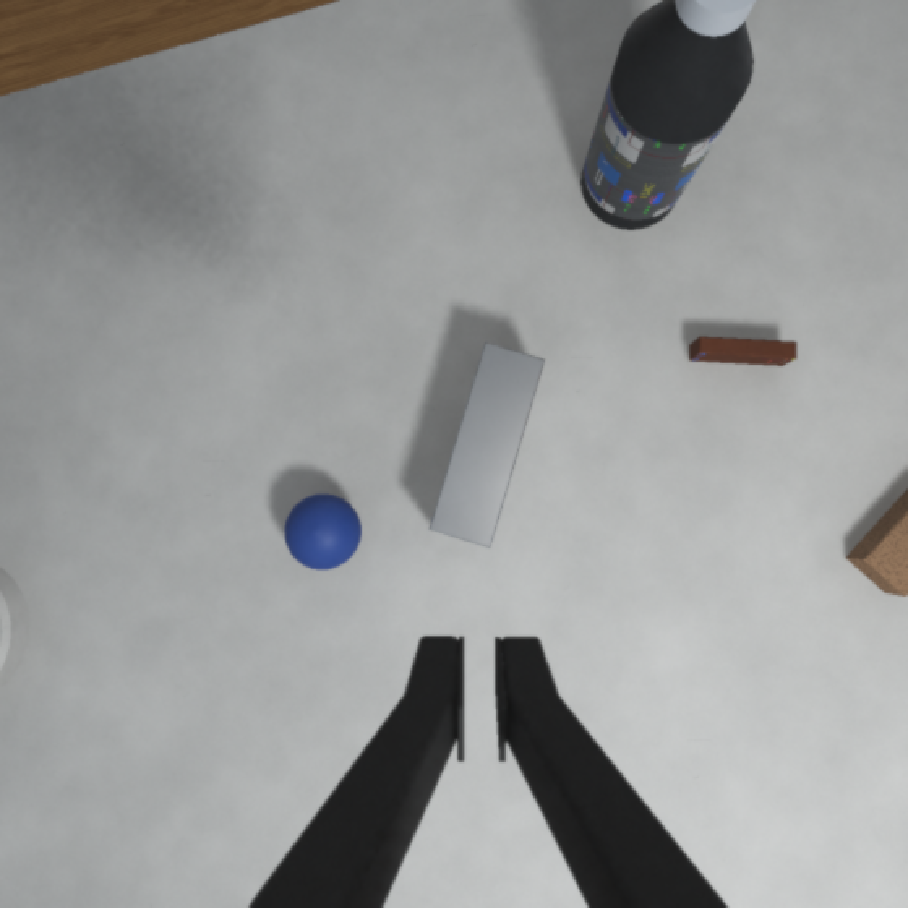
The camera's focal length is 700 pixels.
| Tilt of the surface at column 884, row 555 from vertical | 89° |
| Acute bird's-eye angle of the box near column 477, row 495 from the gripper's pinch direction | 73° |
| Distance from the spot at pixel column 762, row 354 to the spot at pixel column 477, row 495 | 18.3 cm |
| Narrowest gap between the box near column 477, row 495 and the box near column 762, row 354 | 9.0 cm |
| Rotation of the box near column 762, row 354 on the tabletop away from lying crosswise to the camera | 4° |
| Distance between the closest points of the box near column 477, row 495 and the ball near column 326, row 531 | 4.0 cm |
